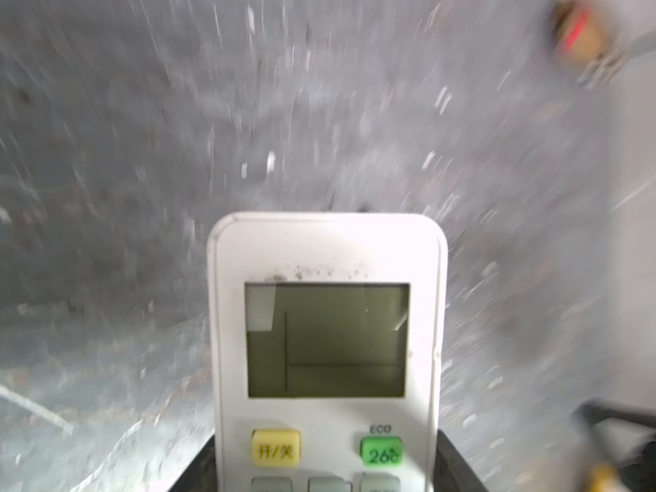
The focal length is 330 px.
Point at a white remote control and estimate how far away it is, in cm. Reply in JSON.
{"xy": [326, 287], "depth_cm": 7.4}
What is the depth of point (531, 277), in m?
0.370
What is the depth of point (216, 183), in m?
0.165
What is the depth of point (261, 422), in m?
0.078
